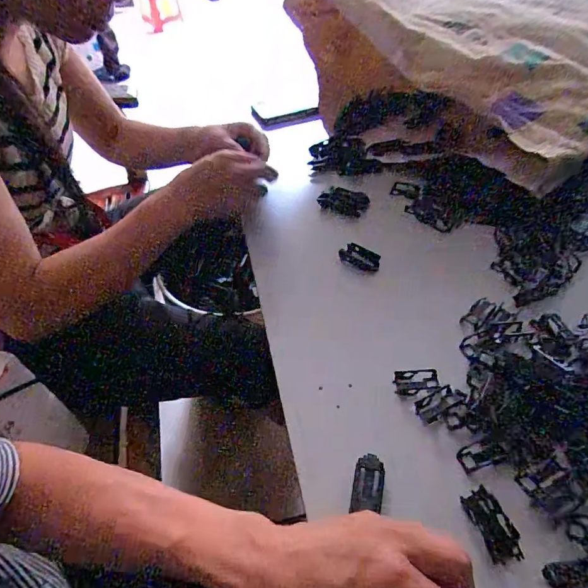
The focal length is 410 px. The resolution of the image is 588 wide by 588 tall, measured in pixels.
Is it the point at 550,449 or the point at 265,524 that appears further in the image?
the point at 550,449

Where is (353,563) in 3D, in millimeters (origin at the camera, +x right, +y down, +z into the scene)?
(32, 145, 218)

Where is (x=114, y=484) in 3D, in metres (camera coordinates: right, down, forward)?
(-0.125, 0.133, 0.282)

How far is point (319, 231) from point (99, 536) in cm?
42.9

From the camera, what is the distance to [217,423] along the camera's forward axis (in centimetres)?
63.3

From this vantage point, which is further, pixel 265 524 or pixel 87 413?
pixel 87 413

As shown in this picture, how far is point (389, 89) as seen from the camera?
0.678 m

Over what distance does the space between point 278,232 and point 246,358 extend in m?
0.194

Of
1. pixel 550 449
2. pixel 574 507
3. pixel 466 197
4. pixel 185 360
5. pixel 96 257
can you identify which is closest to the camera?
pixel 574 507

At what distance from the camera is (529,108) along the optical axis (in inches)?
20.88

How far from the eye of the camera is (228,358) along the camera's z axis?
2.006ft

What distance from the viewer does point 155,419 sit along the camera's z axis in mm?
623

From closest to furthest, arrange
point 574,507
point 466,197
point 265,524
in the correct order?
point 265,524 < point 574,507 < point 466,197

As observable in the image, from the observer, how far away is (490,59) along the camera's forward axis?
0.577 metres

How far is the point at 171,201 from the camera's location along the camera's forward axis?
0.480 m

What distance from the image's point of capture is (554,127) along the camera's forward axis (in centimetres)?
51.6

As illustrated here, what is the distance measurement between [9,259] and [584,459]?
0.566 meters

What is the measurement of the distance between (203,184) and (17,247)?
209mm

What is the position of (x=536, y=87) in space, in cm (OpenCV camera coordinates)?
(32.7, -27.8, 55.0)

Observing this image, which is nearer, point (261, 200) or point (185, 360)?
point (261, 200)

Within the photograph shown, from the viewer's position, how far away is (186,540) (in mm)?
249

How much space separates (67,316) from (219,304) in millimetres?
192

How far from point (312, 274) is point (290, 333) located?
130 millimetres
